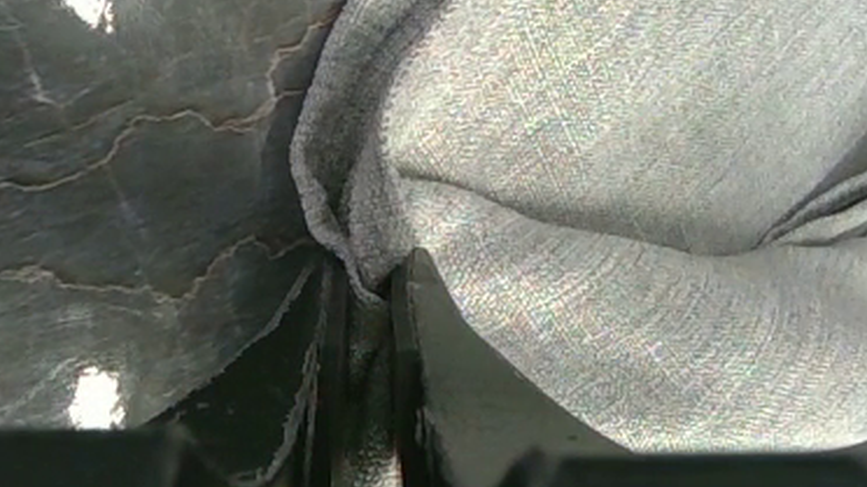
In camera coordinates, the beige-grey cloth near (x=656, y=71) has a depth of 18 cm.
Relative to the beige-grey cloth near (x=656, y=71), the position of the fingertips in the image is lower.
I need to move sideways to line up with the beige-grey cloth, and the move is 6 cm to the right.
